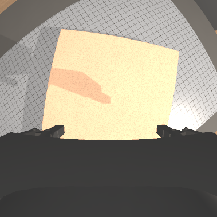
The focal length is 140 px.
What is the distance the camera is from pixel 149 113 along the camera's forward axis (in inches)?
8.84

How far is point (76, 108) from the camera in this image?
0.736 ft

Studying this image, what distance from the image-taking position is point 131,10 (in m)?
0.28

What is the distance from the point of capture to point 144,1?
0.891 feet

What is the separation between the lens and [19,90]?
0.981 feet

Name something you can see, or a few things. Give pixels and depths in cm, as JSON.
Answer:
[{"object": "box", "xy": [109, 87], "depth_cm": 22.0}]

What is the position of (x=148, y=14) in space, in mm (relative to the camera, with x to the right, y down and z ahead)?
(97, -220, 276)

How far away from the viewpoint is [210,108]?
30.1 centimetres

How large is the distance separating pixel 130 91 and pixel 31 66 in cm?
24.0

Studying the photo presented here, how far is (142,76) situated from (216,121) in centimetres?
27.0

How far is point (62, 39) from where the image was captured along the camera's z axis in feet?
0.69

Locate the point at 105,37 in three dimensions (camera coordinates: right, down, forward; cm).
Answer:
(-0.5, -11.5, 21.1)

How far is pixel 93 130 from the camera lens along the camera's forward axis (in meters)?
0.23
